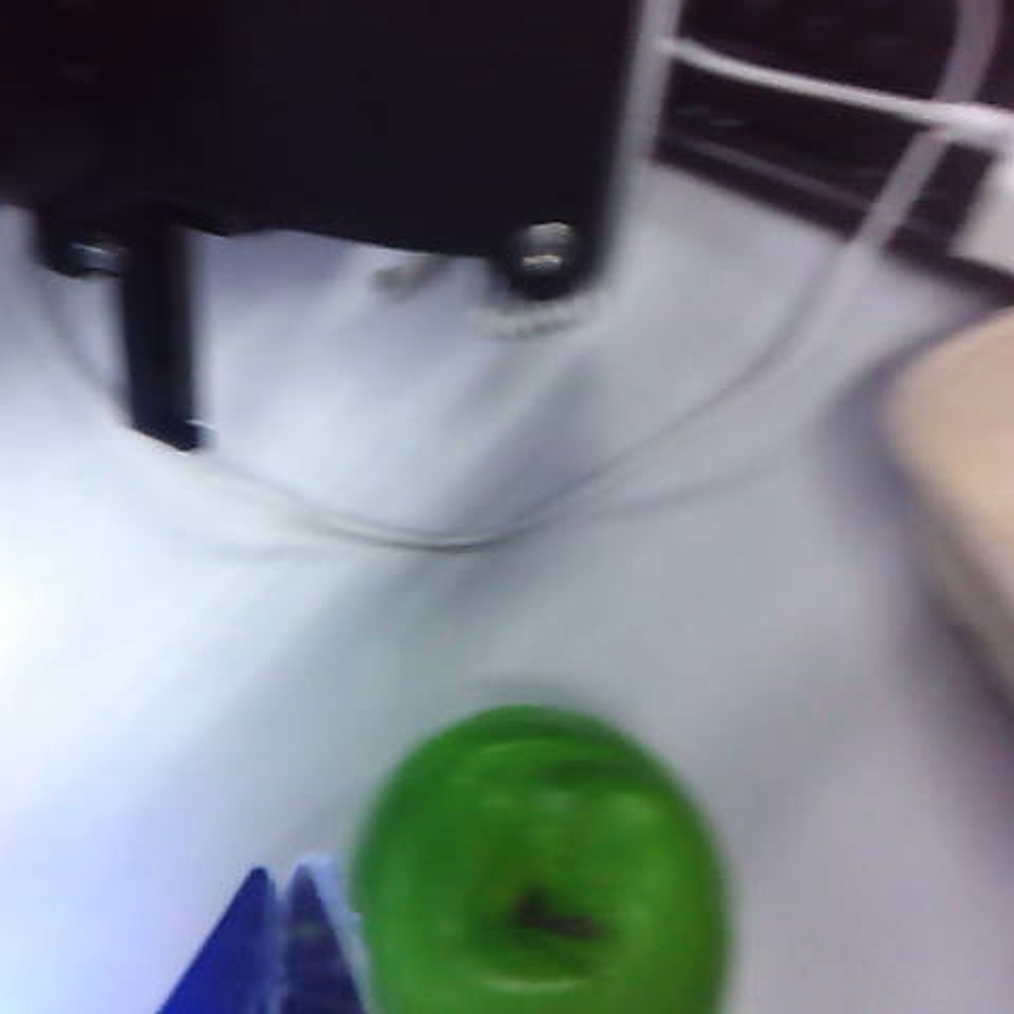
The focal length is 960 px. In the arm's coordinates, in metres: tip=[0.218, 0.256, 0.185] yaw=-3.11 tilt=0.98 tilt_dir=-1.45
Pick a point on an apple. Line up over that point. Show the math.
Apple: pixel (535, 871)
Spot straight below the gripper: (391, 910)
Gap right in the picture ≈ 0.027 m
Gap up in the picture ≈ 0.007 m
Picture right, in the arm's axes = (cos(yaw), sin(yaw)) = (cos(-3.11), sin(-3.11)) = (-1.000, -0.032)
Picture up, in the arm's axes = (-sin(yaw), cos(yaw)) = (0.032, -1.000)
Move = gap right × picture right + gap up × picture up = 0.027 × (-1.000, -0.032) + 0.007 × (0.032, -1.000) = (-0.027, -0.008) m
Target = tip + move = (0.218, 0.256) + (-0.027, -0.008) = (0.191, 0.248) m
Distance to move = √((-0.027)² + (-0.008)²) = 0.028 m
Lined up before the move (within 0.02 m)? 0.028 ≥ 0.02, so no
